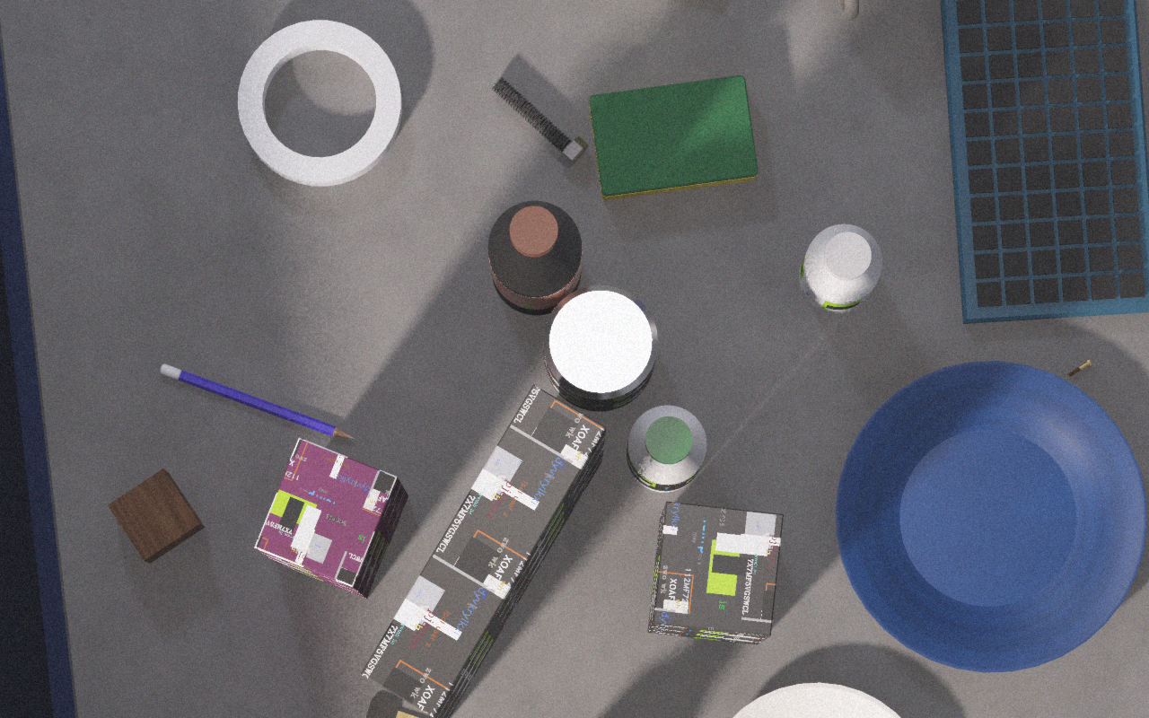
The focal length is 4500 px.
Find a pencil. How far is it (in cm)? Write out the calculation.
Location: (252, 401)
Edge pixels: (161, 368), (353, 438)
Size in pixels = √((353 − 161)² + (438 − 368)²) = 204 px
Physical size ≈ 13.6 cm
Distance = focal length × physical size ÷ size in pixels = 4500 × 13.6 ÷ 204 = 300.0 cm
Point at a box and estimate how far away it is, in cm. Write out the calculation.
Location: (488, 555)
Edge pixels: (403, 698), (575, 409)
Size in pixels = √((575 − 403)² + (698 − 409)²) = 336 px
Physical size ≈ 20.1 cm
Distance = focal length × physical size ÷ size in pixels = 4500 × 20.1 ÷ 336 = 269.2 cm
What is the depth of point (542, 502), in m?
2.687
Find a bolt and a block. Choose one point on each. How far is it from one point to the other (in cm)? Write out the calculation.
Bolt: pixel (541, 124), depth ≈ 300.1 cm
Block: pixel (155, 516), depth ≈ 294.7 cm
Difference across the image ≈ 36.2 cm
Depth difference = 300.1 − 294.7 = 5.4 cm
Straight-line distance = √(difference across the image² + depth difference²) = √(36.2² + 5.4²) = 36.6 cm
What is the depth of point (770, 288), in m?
3.005
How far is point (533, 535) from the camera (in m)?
2.685
